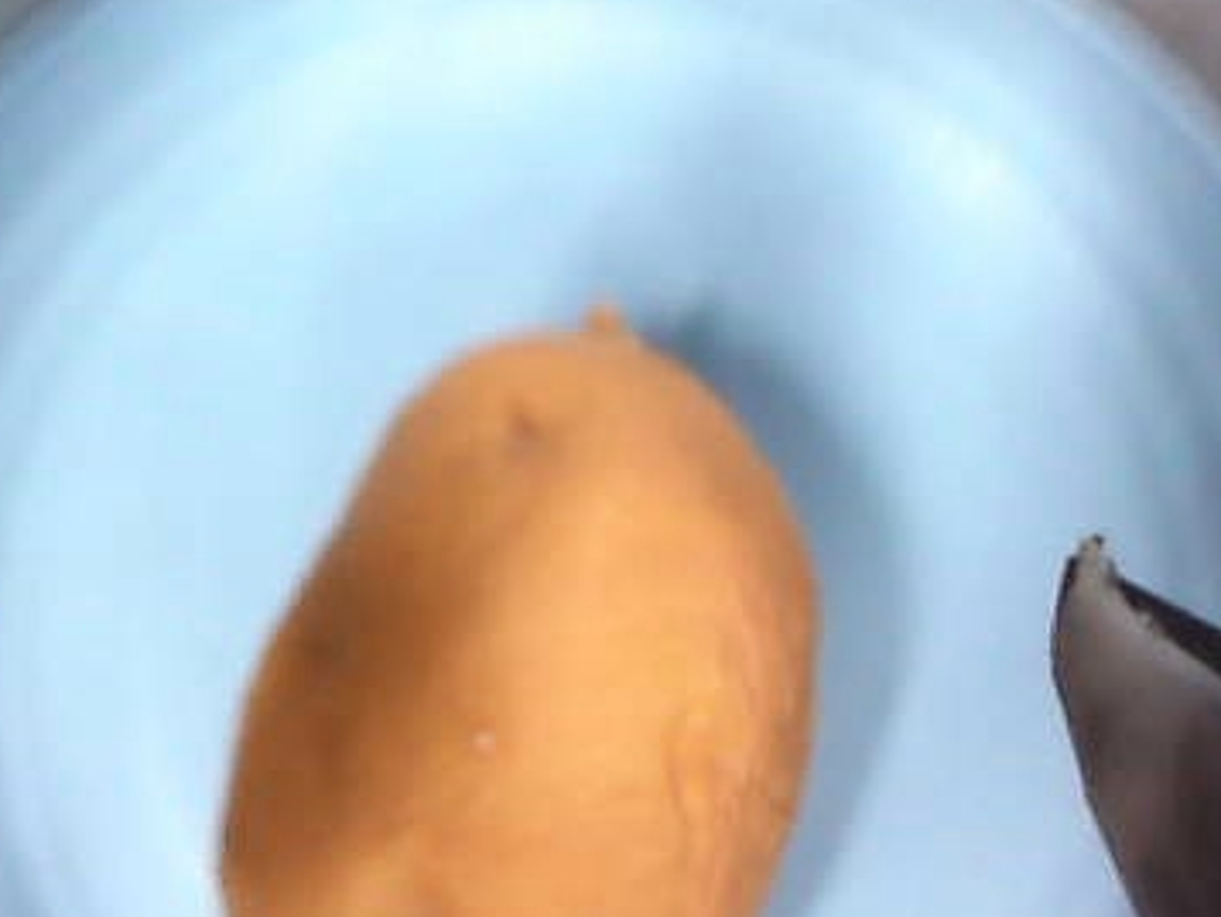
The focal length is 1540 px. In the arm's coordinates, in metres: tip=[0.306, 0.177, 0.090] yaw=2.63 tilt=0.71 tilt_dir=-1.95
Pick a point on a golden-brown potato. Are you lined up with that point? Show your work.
Golden-brown potato: at (535, 727)
Going straight down, the gripper lands at: (538, 622)
Offset right in the picture ≈ 0.000 m
Offset up in the picture ≈ -0.009 m
Picture right, in the arm's axes = (cos(yaw), sin(yaw)) = (cos(2.63), sin(2.63)) = (-0.872, 0.490)
Picture up, in the arm's axes = (-sin(yaw), cos(yaw)) = (-0.490, -0.872)
Move = offset right * picture right + offset up * picture up = 0.000 * (-0.872, 0.490) + (-0.009) * (-0.490, -0.872) = (0.004, 0.008) m
Target = tip + move = (0.306, 0.177) + (0.004, 0.008) = (0.310, 0.185) m
Length of the move = sqrt(0.004^2 + 0.008^2) = 0.009 m
Lined up (within 0.02 m)? 0.009 < 0.02, so yes
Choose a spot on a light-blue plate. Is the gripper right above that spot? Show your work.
Light-blue plate: at (1010, 241)
Going straight down, the gripper lands at: (538, 622)
Offset right in the picture ≈ 0.059 m
Offset up in the picture ≈ 0.057 m
Picture right, in the arm's axes = (cos(yaw), sin(yaw)) = (cos(2.63), sin(2.63)) = (-0.872, 0.490)
Picture up, in the arm's axes = (-sin(yaw), cos(yaw)) = (-0.490, -0.872)
Move = offset right * picture right + offset up * picture up = 0.059 * (-0.872, 0.490) + 0.057 * (-0.490, -0.872) = (-0.079, -0.021) m
Target = tip + move = (0.306, 0.177) + (-0.079, -0.021) = (0.227, 0.156) m
Length of the move = sqrt((-0.079)^2 + (-0.021)^2) = 0.082 m
Lined up (within 0.02 m)? 0.082 >= 0.02, so no
